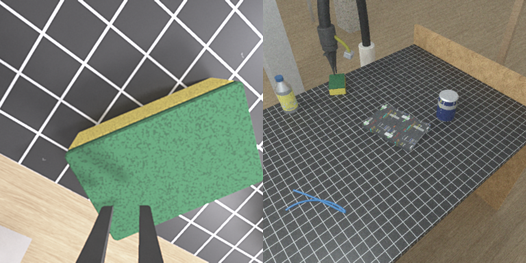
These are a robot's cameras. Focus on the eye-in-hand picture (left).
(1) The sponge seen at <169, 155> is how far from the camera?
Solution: approx. 12.1 centimetres
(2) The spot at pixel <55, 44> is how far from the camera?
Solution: approx. 13.6 centimetres
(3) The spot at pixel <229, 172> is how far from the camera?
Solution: approx. 12.7 centimetres
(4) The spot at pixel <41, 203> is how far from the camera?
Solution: approx. 108.9 centimetres
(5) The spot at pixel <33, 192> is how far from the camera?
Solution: approx. 106.9 centimetres
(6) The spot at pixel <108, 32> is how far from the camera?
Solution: approx. 13.5 centimetres
